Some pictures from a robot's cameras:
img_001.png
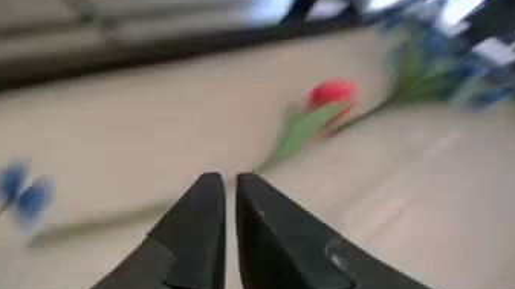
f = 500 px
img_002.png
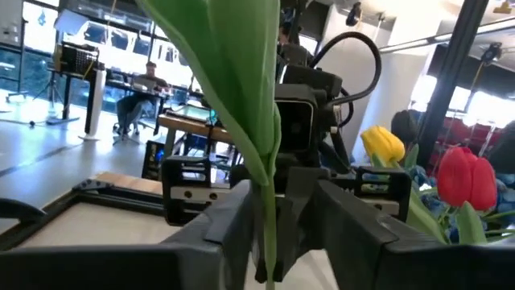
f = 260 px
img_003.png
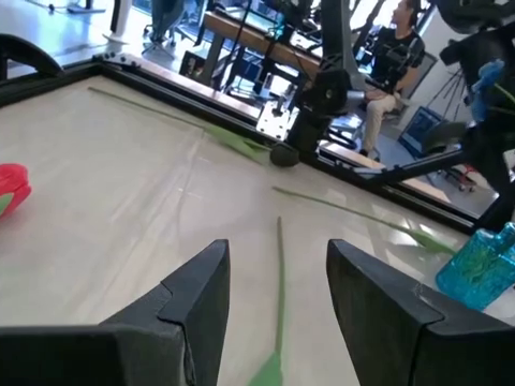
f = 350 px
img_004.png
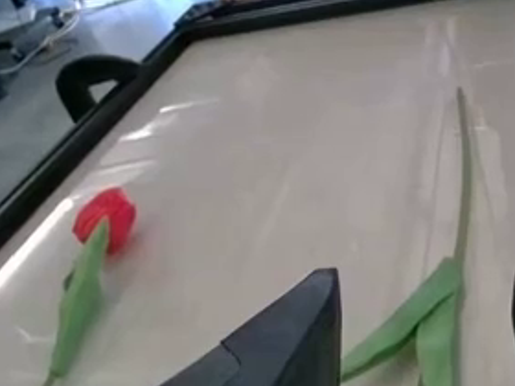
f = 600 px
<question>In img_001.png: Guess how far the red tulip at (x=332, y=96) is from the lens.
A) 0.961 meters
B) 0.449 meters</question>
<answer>B</answer>
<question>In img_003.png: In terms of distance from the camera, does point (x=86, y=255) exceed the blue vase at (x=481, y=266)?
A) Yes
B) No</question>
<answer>B</answer>
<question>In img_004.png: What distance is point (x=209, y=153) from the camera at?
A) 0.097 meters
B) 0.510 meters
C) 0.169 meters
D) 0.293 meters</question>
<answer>B</answer>
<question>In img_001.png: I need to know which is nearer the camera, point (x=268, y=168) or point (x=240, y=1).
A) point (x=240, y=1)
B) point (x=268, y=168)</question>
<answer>B</answer>
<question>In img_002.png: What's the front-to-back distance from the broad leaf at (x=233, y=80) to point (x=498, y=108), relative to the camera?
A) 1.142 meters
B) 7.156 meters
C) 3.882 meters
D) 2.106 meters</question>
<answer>C</answer>
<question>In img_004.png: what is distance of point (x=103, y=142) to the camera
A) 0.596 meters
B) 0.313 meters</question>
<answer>A</answer>
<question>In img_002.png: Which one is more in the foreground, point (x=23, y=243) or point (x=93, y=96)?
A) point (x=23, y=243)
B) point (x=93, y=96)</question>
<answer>A</answer>
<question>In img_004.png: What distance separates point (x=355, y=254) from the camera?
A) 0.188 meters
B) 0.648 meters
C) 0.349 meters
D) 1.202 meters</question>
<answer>C</answer>
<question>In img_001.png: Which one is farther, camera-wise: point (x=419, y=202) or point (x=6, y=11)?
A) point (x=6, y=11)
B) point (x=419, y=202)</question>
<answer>A</answer>
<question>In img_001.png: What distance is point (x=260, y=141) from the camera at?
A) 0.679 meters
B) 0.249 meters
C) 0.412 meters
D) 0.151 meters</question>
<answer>C</answer>
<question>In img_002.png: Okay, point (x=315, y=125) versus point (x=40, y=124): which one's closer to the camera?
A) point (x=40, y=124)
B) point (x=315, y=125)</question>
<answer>B</answer>
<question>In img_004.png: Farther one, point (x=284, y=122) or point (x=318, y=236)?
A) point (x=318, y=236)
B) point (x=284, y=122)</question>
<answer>B</answer>
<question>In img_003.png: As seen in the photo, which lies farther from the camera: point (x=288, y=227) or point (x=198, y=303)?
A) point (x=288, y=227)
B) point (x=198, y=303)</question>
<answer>A</answer>
